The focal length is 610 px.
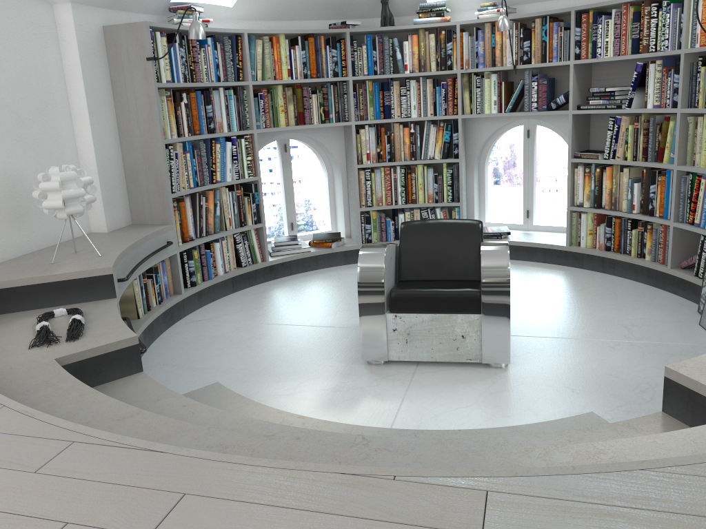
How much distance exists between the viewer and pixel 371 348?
11.3 ft

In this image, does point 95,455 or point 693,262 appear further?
point 693,262

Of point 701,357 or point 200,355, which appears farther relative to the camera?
point 200,355

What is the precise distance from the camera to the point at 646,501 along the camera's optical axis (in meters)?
1.18

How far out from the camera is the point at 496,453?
5.46 feet

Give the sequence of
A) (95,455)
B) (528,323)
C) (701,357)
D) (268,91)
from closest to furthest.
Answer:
(95,455), (701,357), (528,323), (268,91)

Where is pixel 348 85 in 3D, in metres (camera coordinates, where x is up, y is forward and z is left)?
(1.40, 5.30, 0.04)

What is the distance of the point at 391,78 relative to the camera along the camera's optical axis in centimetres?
547

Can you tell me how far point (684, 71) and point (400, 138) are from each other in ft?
7.53

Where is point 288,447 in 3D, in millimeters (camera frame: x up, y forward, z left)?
(-578, 1754, 185)

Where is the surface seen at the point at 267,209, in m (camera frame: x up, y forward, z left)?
(1.40, 23.49, 3.30)

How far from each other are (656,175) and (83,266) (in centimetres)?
383

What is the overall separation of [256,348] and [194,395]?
96 cm

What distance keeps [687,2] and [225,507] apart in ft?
13.6

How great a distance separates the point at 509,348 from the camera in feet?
10.8

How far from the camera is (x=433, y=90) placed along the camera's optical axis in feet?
17.7

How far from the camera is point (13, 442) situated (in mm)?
1537

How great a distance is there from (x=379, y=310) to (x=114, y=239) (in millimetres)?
1812

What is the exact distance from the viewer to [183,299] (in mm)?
4453

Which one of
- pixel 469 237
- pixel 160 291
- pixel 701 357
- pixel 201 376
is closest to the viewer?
pixel 701 357

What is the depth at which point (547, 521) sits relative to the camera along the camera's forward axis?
3.74 feet

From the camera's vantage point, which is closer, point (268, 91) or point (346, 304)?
point (346, 304)

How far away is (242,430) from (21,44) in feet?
9.24
